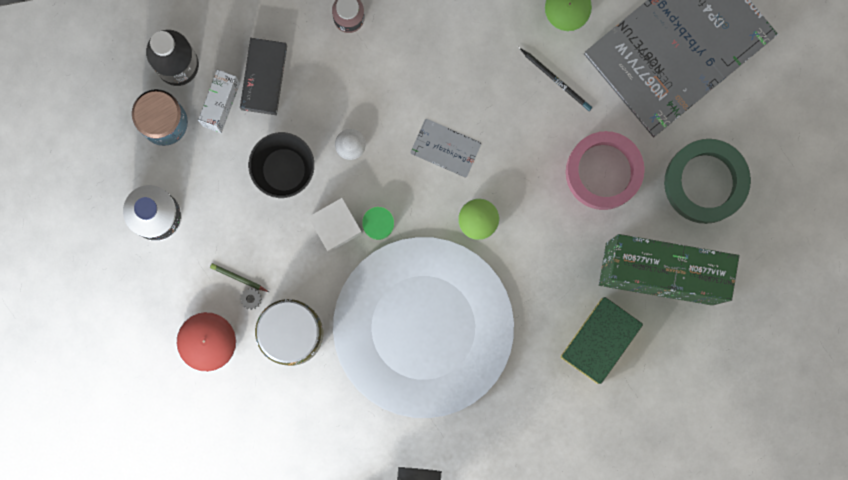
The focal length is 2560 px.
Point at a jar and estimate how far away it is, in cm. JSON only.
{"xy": [289, 332], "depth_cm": 342.1}
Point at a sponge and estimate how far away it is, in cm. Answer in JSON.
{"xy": [601, 340], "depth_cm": 349.7}
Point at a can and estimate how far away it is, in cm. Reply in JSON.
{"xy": [159, 117], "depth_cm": 342.7}
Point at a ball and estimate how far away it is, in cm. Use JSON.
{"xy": [350, 144], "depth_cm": 350.6}
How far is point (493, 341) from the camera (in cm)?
352.4
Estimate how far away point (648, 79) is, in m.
3.532
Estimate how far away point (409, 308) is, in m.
3.533
